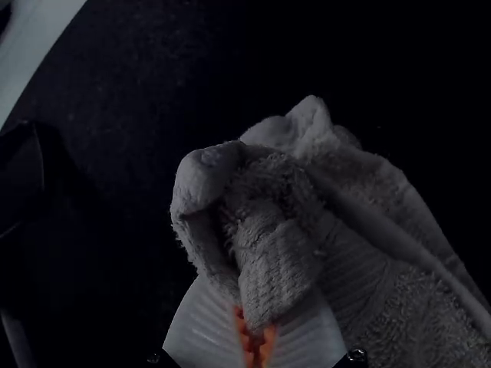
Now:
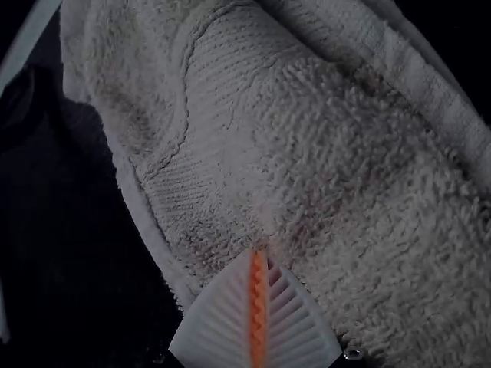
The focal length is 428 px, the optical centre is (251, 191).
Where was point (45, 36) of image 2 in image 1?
[36, 89]
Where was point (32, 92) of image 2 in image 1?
[40, 154]
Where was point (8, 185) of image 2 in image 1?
[20, 239]
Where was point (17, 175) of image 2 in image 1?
[31, 232]
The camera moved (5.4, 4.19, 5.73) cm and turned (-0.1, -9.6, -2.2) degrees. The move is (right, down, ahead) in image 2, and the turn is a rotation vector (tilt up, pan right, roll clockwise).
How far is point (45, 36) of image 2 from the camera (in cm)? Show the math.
Match in image 1: (36, 89)
Lens distortion: too large to triangulate
Depth by eye: about 35.2 cm
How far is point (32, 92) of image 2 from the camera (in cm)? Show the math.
Match in image 1: (40, 154)
Lens distortion: too large to triangulate
Depth by eye: about 29.3 cm
